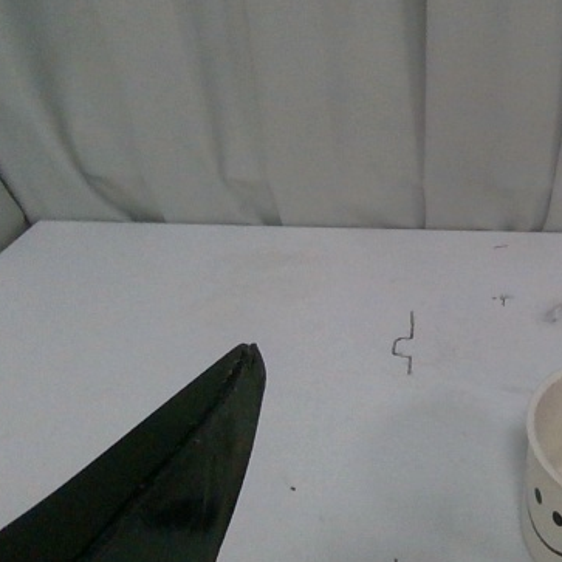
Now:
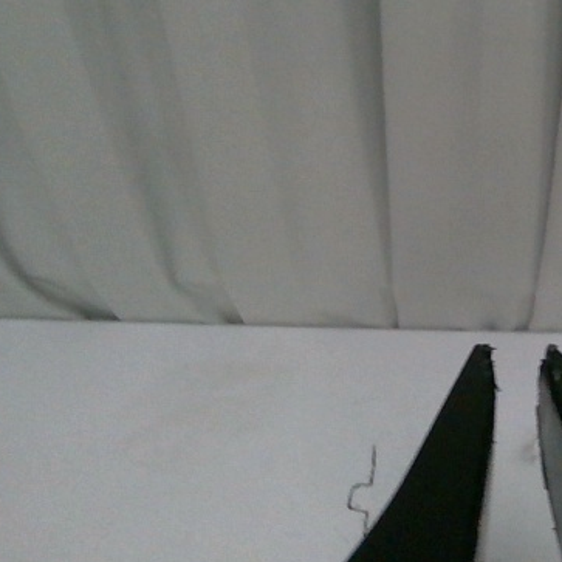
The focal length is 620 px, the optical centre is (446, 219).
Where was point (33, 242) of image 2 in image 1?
[96, 138]
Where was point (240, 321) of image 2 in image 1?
[279, 222]
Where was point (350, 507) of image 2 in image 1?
[394, 353]
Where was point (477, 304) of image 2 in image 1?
[499, 200]
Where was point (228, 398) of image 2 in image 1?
[275, 278]
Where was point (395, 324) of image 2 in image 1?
[422, 223]
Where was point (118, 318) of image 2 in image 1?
[165, 220]
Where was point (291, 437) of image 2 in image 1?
[336, 306]
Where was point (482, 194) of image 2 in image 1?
[509, 86]
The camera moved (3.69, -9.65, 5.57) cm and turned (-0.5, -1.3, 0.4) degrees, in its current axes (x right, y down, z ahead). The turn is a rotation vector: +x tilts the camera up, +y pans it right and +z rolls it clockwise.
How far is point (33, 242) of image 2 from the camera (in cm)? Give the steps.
Match in image 1: (96, 138)
Lens distortion: too large to triangulate
Depth ~ 51.0 cm
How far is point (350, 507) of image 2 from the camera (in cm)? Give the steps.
Match in image 1: (394, 353)
Lens distortion: small
With the camera's turn undone = (394, 353) rotated by (0.5, 1.3, -0.4) degrees = (409, 347)
Parallax in y = 347 - 507 = -160 px
Pixels from centre = 347 - 219 = 128 px
Depth = (focal length * move down - pixels from centre * move ahead) / parallax = (620 * (-9.65) - 128 * 5.57) / (-160) = (-5983 - 712.96) / (-160) = -6695.96 / (-160) = 41.8 cm
